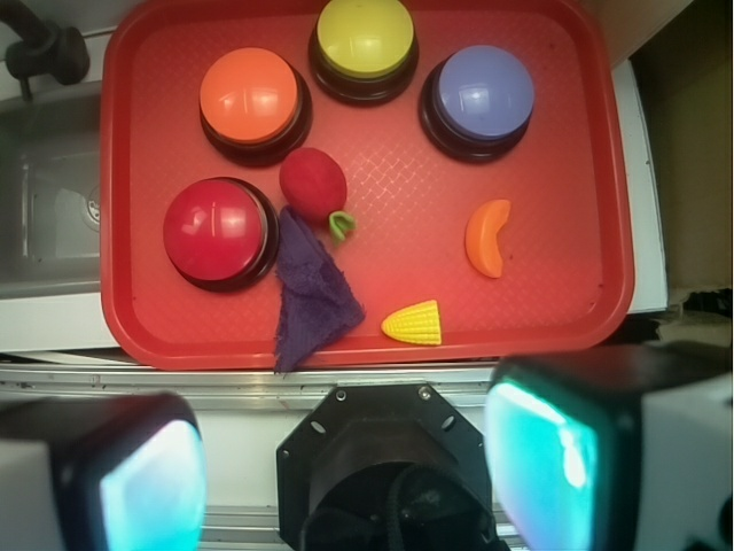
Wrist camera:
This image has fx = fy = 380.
grip width for the small glossy orange slice-shaped wedge (inches) = 1.0
viewer distance to the red tray (inches) = 11.8
the small glossy orange slice-shaped wedge real-world length (inches) = 2.2
measured distance the orange button near (249, 98) to the small glossy orange slice-shaped wedge near (489, 239) (inches) = 8.0
the small glossy orange slice-shaped wedge observed depth (inches) = 11.2
